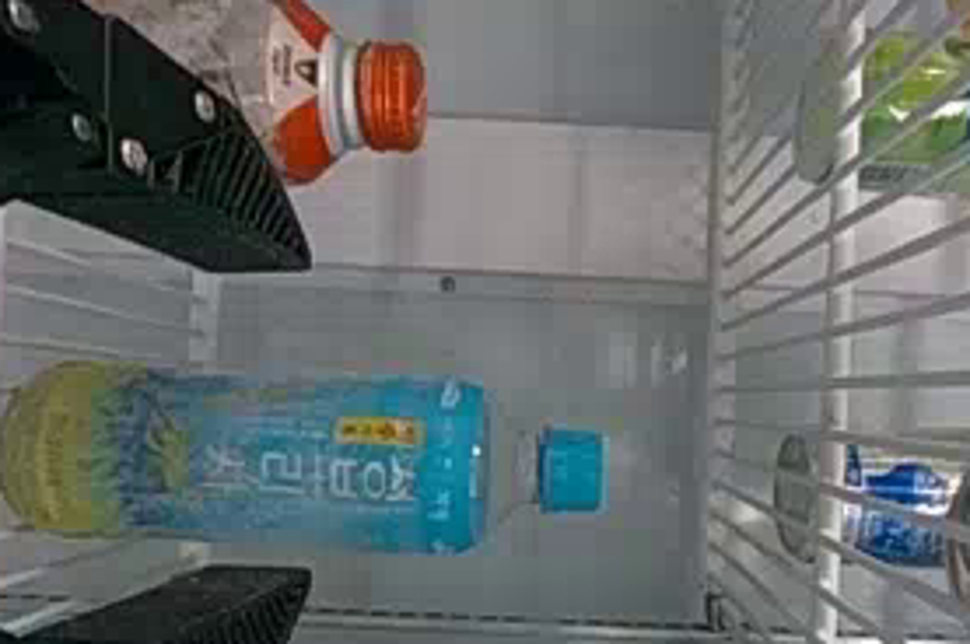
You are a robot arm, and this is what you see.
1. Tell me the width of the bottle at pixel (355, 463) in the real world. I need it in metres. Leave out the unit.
0.057
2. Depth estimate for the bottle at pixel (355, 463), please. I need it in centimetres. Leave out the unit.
25.0
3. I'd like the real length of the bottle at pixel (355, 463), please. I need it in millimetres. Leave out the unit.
201
